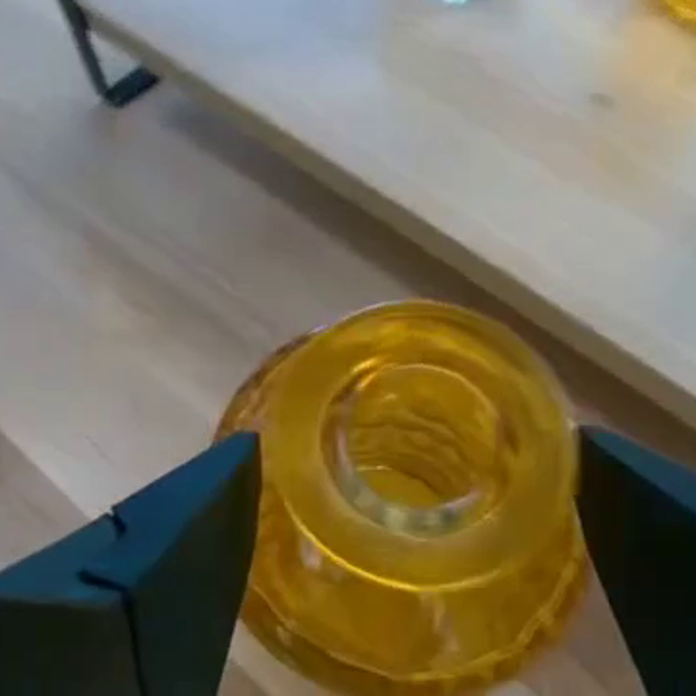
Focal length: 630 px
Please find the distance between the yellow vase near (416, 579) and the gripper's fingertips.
2.7 cm
